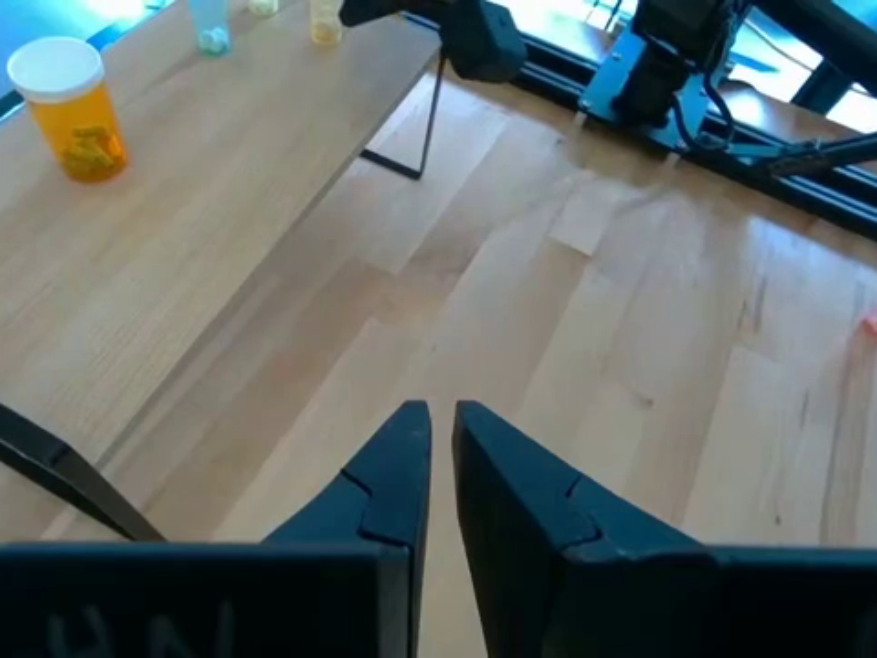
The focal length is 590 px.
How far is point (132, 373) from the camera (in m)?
0.29
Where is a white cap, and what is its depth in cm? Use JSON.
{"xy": [55, 64], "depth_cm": 30.1}
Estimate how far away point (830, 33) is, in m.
0.65
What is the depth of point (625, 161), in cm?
62.5
